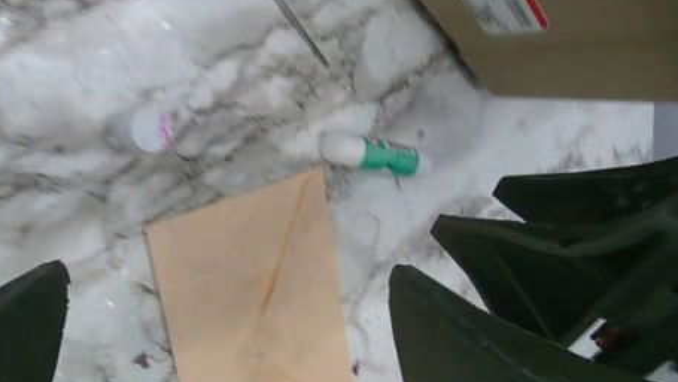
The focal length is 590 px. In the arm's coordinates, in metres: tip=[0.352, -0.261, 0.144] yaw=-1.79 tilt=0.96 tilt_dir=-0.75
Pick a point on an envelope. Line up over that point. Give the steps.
Envelope: at (243, 264)
Where the gripper would land: (63, 227)
Gap right in the image ≈ 0.095 m
Gap up in the image ≈ -0.027 m
Image right, in the arm's axes = (cos(yaw), sin(yaw)) = (cos(-1.79), sin(-1.79)) = (-0.217, -0.976)
Image up, in the arm's axes = (-sin(yaw), cos(yaw)) = (0.976, -0.217)
Move = gap right · image right + gap up · image up = 0.095 · (-0.217, -0.976) + (-0.027) · (0.976, -0.217) = (-0.047, -0.087) m
Target = tip + move = (0.352, -0.261) + (-0.047, -0.087) = (0.305, -0.348) m
Length of the move = √((-0.047)² + (-0.087)²) = 0.099 m
Lined up to begin with (within 0.02 m)? 0.099 ≥ 0.02, so no
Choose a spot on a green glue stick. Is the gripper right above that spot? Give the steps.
Green glue stick: at (349, 151)
Where the gripper would land: (63, 227)
Gap right in the image ≈ 0.158 m
Gap up in the image ≈ 0.032 m
Image right, in the arm's axes = (cos(yaw), sin(yaw)) = (cos(-1.79), sin(-1.79)) = (-0.217, -0.976)
Image up, in the arm's axes = (-sin(yaw), cos(yaw)) = (0.976, -0.217)
Move = gap right · image right + gap up · image up = 0.158 · (-0.217, -0.976) + 0.032 · (0.976, -0.217) = (-0.003, -0.161) m
Target = tip + move = (0.352, -0.261) + (-0.003, -0.161) = (0.349, -0.422) m
Length of the move = √((-0.003)² + (-0.161)²) = 0.161 m
Lined up (within 0.02 m)? 0.161 ≥ 0.02, so no
